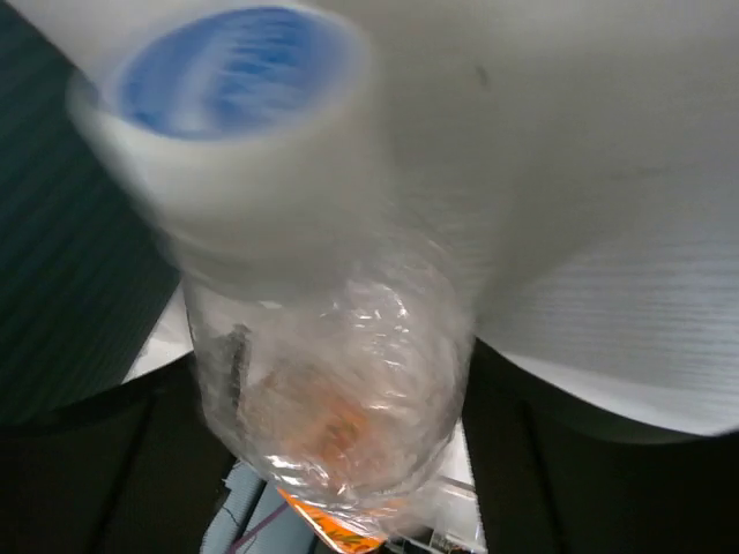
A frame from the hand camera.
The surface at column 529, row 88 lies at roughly 6.7 centimetres from the camera.
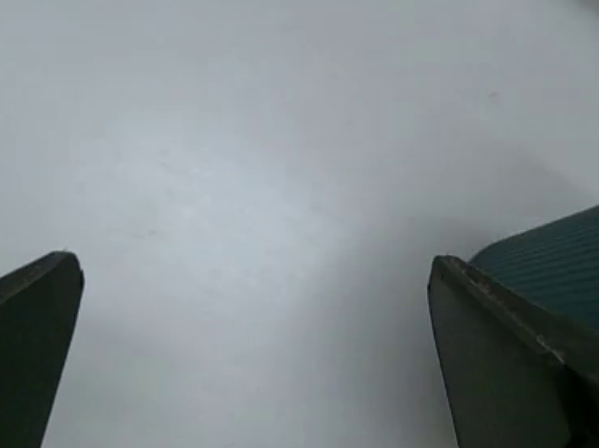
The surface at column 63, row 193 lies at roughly 40.4 centimetres from the camera.
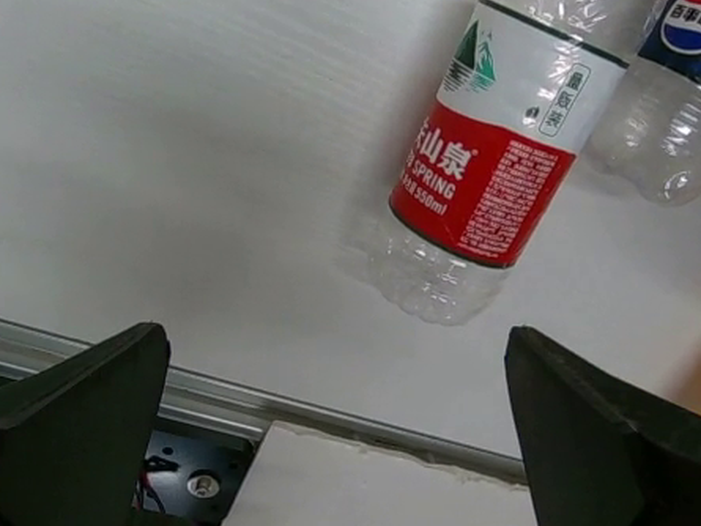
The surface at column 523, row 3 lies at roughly 26.0 centimetres from the camera.
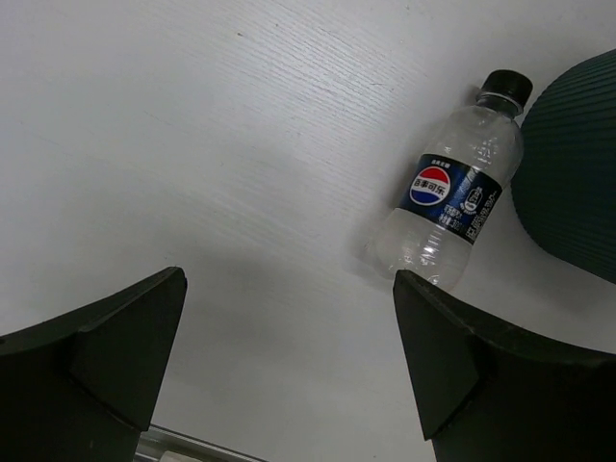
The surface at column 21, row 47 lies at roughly 23.5 centimetres from the camera.
